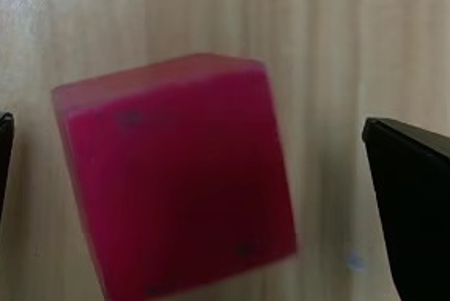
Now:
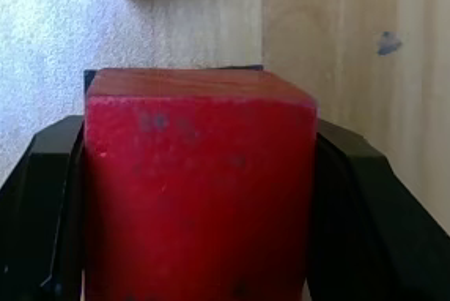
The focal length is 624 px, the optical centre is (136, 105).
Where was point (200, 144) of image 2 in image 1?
moved
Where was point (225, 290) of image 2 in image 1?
moved
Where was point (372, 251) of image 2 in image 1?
on the gripper
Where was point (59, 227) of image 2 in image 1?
on the gripper
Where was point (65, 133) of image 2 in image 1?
on the gripper
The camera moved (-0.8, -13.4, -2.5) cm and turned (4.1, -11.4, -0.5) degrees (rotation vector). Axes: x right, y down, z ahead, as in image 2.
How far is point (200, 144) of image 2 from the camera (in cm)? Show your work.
Match in image 1: it moved, so can't triangulate
Depth by eye ≈ 11.3 cm
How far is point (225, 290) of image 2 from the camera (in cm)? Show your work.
Match in image 1: it moved, so can't triangulate
Depth by eye ≈ 12.0 cm
